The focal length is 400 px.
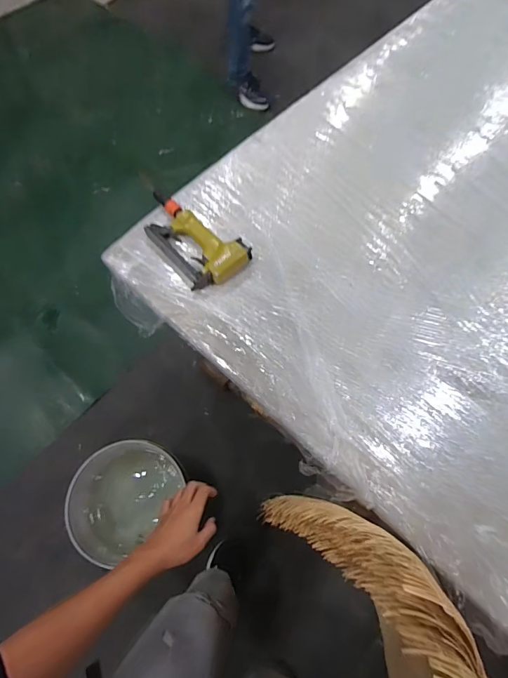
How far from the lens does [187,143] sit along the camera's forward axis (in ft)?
6.50

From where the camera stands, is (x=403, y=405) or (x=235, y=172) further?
(x=235, y=172)

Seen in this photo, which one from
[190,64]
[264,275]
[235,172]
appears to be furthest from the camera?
[190,64]

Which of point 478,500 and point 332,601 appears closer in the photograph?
point 478,500

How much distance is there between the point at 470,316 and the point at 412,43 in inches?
34.67

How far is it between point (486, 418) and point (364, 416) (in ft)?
0.75

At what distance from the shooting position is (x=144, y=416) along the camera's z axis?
1482 millimetres

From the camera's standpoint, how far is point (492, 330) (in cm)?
82.0

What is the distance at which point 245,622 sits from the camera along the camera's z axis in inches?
48.86

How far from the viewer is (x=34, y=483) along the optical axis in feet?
4.59

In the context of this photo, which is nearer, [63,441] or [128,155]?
[63,441]

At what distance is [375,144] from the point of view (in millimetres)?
986

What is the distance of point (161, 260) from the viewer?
0.82 metres

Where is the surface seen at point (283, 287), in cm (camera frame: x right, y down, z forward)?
(6.0, -10.5, 82.0)

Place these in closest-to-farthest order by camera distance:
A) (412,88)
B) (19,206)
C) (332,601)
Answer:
(412,88) → (332,601) → (19,206)

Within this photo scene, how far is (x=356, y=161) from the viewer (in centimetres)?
97.0

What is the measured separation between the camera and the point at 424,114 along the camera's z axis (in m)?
1.03

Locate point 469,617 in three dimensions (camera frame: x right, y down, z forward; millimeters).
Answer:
(329, 426, 617)

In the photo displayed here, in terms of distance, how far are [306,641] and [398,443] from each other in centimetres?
87.3

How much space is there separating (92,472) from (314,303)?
765 millimetres

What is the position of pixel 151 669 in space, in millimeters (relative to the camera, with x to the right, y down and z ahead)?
(-153, 490, 601)

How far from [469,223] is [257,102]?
61.36 inches

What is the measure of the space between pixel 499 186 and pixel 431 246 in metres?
0.26
